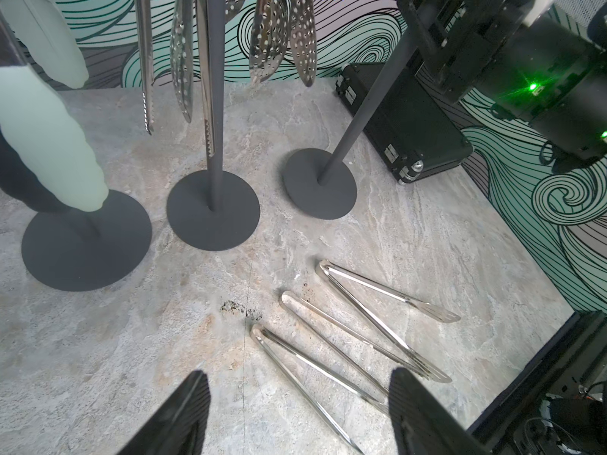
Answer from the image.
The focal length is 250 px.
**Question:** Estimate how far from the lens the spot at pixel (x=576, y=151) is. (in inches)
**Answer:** Roughly 8.1 in.

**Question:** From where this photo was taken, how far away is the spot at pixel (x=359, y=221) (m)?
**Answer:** About 0.485 m from the camera.

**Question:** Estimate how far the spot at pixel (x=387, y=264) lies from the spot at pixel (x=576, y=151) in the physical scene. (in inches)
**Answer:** It comes to 11.3 in.

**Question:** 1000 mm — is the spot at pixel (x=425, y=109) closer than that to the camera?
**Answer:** yes

